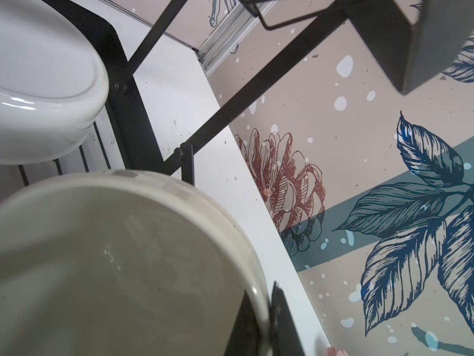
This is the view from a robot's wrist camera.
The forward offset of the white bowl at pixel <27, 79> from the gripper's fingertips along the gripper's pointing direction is 7.8 centimeters.
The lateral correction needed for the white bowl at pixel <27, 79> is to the left.
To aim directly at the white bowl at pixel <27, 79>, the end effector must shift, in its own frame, up.
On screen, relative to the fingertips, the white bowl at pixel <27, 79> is higher.
